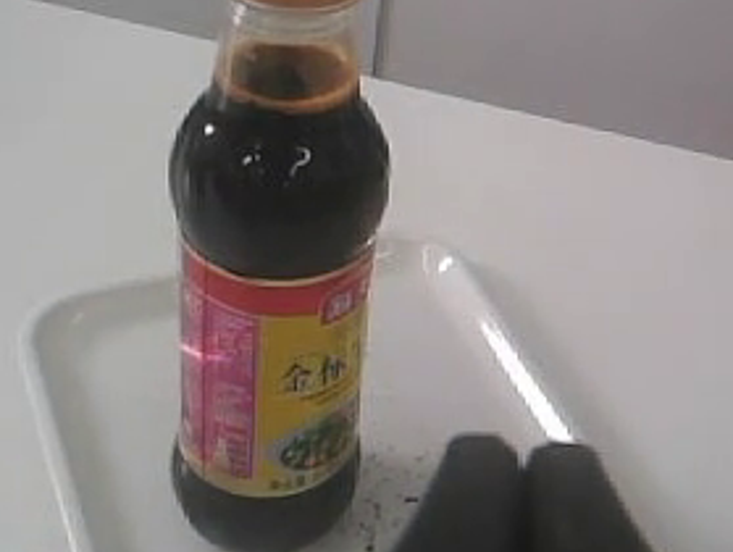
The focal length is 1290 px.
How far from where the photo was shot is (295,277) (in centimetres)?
38.5

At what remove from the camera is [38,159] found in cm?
64.8

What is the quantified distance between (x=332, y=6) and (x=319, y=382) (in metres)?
0.13

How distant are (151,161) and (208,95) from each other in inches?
11.28

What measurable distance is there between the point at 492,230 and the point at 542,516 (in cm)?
53.9

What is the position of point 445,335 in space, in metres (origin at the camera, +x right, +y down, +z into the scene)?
(0.035, 0.026, 0.571)

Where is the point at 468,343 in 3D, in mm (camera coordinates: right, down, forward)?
(45, 29, 567)

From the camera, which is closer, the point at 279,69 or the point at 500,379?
the point at 279,69

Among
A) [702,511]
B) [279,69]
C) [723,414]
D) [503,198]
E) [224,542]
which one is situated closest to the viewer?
[279,69]

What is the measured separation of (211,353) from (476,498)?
0.32 meters

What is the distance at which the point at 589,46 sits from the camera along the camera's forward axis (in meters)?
1.17

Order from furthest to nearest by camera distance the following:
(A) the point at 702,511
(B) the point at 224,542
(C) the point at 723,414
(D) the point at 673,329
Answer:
(D) the point at 673,329 > (C) the point at 723,414 > (A) the point at 702,511 > (B) the point at 224,542

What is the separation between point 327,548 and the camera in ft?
1.57

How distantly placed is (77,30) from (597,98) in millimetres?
595

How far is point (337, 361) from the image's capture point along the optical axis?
0.42 meters

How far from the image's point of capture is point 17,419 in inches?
20.43

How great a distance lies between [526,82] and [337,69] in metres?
0.88

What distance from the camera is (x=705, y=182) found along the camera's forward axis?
68.2 centimetres

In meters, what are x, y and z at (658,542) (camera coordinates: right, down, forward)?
(0.111, 0.102, 0.493)

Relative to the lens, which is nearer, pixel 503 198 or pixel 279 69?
pixel 279 69

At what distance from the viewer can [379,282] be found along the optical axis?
0.60 metres

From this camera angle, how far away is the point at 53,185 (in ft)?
2.08

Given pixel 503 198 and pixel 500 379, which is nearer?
pixel 500 379
